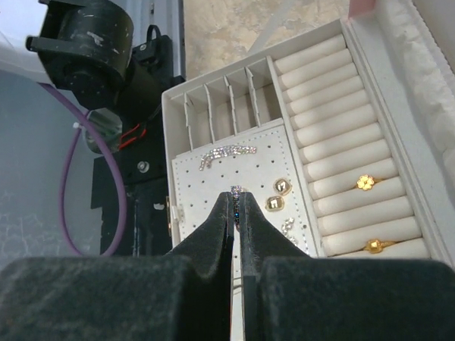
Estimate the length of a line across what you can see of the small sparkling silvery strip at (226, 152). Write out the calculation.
True size: about 4.0 cm
Opposite edges: (201, 161), (248, 146)
Size in the image = sqrt((248 - 201)^2 + (161 - 146)^2) = 49 px
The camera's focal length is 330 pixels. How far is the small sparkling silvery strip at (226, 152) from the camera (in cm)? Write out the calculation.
Depth = focal length * true size / size in the image = 330 * 4.0 / 49 = 26.9 cm
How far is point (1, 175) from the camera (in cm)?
48.0
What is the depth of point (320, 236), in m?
0.214
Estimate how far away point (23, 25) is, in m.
0.269
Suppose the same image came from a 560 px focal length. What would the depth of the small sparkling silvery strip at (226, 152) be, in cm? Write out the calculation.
Depth = focal length * true size / size in the image = 560 * 4.0 / 49 = 45.7 cm
